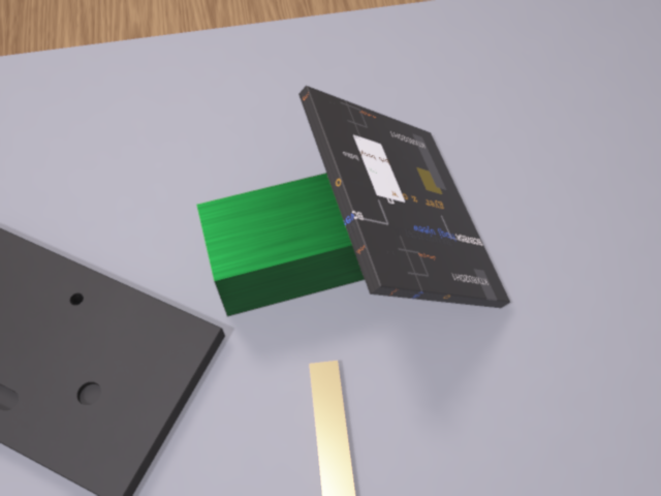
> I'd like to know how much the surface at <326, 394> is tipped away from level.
0°
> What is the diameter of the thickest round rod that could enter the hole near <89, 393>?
11mm
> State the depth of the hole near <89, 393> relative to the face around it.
4mm
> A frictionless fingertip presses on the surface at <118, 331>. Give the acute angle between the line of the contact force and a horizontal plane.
90°
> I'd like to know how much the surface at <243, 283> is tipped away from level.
90°
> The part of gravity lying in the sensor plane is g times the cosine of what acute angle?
61°
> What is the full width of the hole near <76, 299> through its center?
7mm
